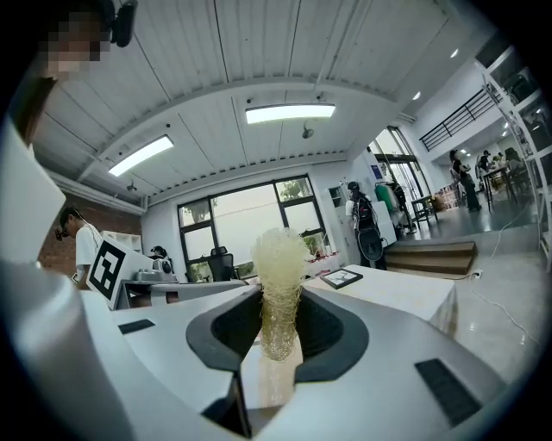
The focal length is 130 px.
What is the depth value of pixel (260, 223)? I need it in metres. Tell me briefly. 3.08 m or so.
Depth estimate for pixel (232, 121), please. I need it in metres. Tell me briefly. Roughly 1.62 m from the viewpoint.
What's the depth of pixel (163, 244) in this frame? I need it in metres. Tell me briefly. Roughly 2.52 m.
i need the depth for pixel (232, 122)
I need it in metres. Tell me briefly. Roughly 1.65 m from the viewpoint.
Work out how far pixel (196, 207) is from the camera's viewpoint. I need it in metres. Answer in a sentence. It's 2.98 m away.
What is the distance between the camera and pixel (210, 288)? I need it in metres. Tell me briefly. About 0.11 m from the camera.
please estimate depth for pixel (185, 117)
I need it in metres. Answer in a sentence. The camera is 1.26 m from pixel (185, 117).
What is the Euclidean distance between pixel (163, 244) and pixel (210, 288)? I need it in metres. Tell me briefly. About 3.66 m, straight-line.
